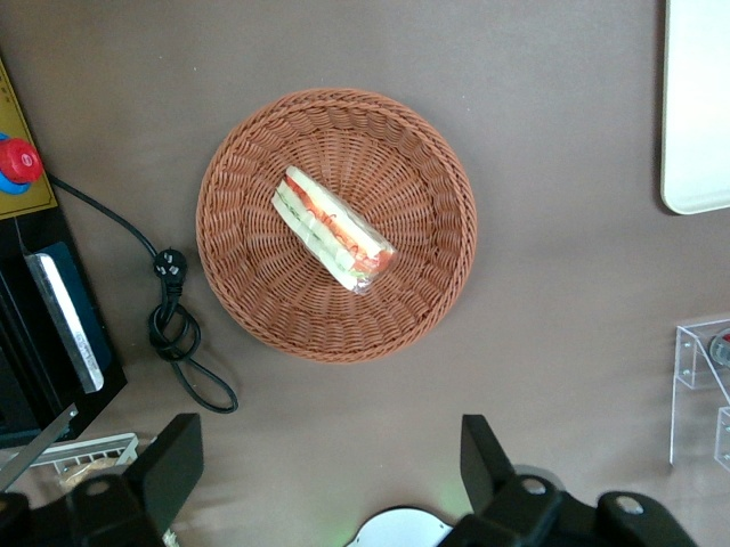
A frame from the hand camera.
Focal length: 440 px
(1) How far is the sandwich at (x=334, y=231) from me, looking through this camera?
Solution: about 415 millimeters
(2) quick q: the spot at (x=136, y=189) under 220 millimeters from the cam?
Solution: no
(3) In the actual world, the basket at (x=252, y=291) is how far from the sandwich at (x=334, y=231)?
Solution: about 155 millimeters
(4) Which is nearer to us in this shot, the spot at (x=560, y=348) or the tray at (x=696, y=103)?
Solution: the tray at (x=696, y=103)
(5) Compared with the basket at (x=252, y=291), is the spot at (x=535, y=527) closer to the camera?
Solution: yes
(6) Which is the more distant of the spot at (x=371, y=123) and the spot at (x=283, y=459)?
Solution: the spot at (x=283, y=459)
